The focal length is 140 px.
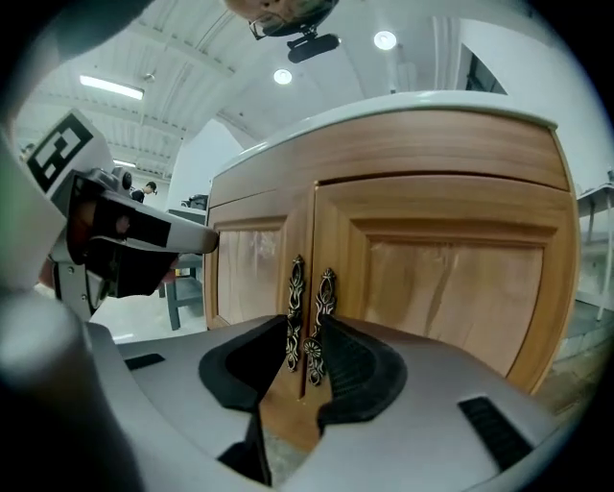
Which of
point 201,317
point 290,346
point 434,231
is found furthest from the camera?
point 201,317

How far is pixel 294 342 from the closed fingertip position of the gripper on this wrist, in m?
0.07

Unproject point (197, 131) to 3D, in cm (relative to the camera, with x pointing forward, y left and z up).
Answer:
(198.5, 214.6, 218.3)

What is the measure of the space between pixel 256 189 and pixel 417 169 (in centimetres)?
19.6

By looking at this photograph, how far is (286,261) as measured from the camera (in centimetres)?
15.9

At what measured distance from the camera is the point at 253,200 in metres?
0.20

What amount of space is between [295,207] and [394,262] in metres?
0.11

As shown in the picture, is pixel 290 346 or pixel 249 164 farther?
pixel 249 164

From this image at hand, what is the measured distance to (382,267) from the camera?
0.359 feet

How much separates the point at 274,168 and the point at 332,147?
83 mm

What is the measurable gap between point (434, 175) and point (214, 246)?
0.20m

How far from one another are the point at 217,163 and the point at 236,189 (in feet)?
12.19

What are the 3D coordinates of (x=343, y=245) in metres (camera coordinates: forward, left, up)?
(0.126, -0.033, -0.002)

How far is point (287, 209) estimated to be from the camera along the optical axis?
0.535 feet

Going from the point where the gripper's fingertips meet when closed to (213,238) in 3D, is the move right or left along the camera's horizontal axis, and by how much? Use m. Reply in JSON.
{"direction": "left", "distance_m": 0.080}

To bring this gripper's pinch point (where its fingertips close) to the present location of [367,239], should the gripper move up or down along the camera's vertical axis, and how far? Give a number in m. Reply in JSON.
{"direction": "up", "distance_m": 0.056}

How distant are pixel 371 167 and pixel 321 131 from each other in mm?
80

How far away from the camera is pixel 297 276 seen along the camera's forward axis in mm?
146

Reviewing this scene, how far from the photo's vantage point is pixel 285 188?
0.549 ft

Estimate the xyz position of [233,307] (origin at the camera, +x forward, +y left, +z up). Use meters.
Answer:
(0.227, 0.130, -0.114)

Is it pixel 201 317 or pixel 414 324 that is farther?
pixel 201 317

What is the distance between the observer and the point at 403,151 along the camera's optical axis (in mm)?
100

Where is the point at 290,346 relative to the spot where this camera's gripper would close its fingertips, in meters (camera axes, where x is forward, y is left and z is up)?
(0.038, 0.012, -0.066)

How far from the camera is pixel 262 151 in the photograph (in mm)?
199

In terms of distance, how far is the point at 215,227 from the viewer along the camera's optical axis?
26.9cm

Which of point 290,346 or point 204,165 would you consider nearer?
point 290,346

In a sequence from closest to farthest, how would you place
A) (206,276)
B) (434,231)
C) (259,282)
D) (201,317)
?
(434,231), (259,282), (206,276), (201,317)
